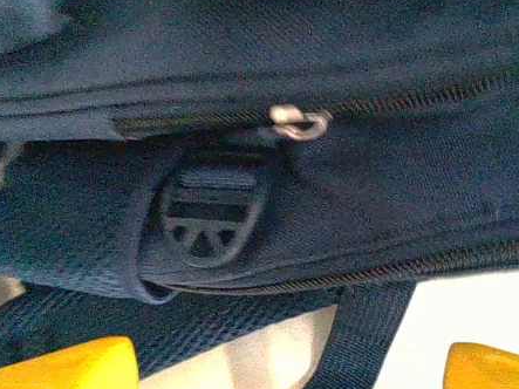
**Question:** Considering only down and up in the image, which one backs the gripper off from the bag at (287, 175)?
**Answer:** down

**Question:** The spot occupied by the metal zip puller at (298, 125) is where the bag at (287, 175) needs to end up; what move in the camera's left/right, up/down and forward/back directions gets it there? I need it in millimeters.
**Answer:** 3 right / 12 up / 12 back

